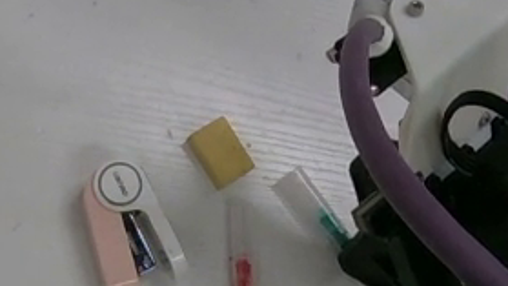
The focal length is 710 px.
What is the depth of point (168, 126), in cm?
37.5
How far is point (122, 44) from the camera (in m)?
0.374
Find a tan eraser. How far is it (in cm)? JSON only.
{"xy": [213, 144], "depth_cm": 36.9}
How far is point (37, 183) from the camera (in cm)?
35.2
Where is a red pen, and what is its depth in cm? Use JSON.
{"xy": [237, 226], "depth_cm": 37.8}
